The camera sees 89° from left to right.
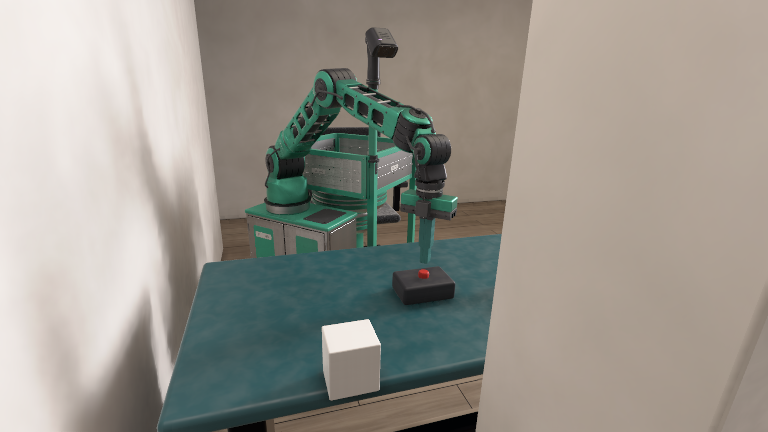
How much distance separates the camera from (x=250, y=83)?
131.71 inches

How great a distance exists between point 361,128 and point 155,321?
6.151 ft

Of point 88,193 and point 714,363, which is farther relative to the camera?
point 88,193

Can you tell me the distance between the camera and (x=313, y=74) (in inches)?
136.61

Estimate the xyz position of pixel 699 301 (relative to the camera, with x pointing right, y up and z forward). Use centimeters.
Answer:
(25.9, -7.0, 32.1)

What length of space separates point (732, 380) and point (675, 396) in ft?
0.181

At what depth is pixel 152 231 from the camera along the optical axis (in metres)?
1.214

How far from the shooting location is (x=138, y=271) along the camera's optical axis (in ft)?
3.474

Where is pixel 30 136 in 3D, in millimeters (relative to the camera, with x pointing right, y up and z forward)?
(-553, 124, 611)

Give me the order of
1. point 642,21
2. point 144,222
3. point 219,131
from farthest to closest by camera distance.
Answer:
point 219,131 > point 144,222 > point 642,21

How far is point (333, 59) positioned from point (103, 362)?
124.73 inches

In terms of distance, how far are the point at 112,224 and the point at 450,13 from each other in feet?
11.715

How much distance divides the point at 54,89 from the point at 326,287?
0.694 metres

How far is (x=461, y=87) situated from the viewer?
12.841 ft

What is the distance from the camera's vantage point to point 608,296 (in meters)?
0.408

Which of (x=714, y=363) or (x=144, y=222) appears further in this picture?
(x=144, y=222)

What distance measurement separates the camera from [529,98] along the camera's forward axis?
0.505 meters

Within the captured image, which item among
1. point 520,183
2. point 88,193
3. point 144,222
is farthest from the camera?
point 144,222

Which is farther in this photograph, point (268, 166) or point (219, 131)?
point (219, 131)

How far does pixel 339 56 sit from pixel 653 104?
346.6cm

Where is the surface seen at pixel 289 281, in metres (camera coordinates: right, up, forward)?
(-0.259, -0.179, 1.069)

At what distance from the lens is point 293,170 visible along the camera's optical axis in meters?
1.460

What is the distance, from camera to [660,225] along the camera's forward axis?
34.8cm
